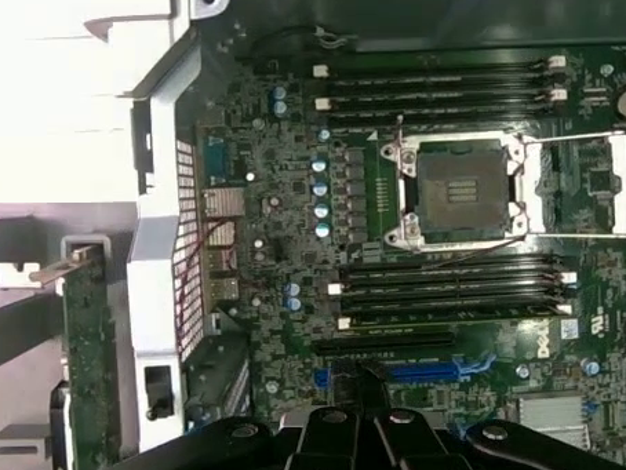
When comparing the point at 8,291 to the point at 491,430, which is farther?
the point at 8,291

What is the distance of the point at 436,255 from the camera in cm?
35.2

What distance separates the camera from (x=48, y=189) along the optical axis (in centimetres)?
37.4

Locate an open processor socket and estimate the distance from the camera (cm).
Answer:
(458, 190), 34.8 cm

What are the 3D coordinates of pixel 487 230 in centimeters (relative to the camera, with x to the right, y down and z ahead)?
(11.4, -0.3, 35.0)

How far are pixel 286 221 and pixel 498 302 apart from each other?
0.486ft

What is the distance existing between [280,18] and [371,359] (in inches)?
8.58

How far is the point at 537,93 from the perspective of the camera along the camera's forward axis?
0.34 meters

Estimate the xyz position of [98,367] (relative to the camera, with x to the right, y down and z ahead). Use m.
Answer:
(-0.127, 0.078, 0.329)

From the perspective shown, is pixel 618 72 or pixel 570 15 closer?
pixel 570 15

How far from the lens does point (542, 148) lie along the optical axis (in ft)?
1.12

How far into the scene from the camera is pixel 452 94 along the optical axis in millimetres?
343

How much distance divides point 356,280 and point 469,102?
5.35 inches

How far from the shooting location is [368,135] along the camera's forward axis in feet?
1.14

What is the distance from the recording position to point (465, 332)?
0.36m

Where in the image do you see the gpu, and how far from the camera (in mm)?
(88, 353), 316 mm

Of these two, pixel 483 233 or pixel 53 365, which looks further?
pixel 53 365

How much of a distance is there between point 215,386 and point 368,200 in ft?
0.49

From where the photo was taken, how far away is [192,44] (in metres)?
0.21
